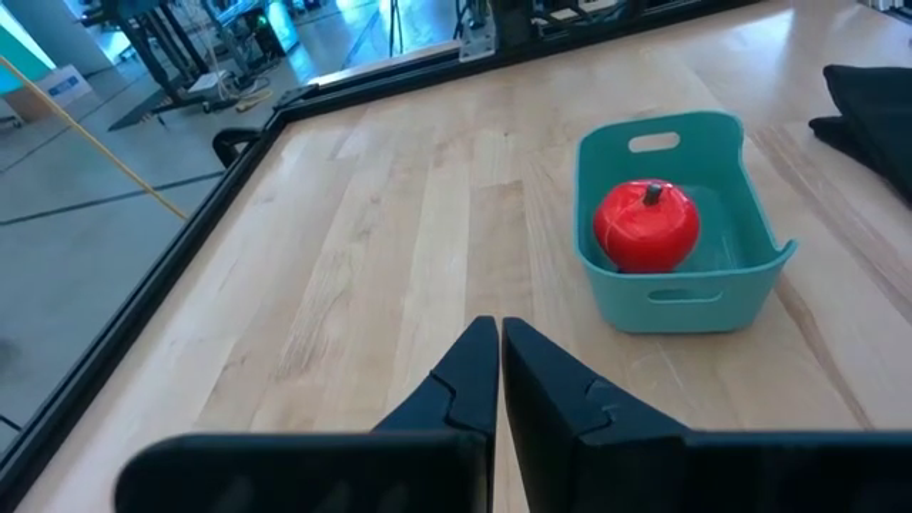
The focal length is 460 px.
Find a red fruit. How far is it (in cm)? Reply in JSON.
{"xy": [644, 221], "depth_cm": 25.4}
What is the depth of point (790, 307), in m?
0.249
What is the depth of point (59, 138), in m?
4.000
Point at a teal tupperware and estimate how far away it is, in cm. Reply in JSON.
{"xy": [704, 298], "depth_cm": 23.1}
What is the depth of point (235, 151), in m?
0.625
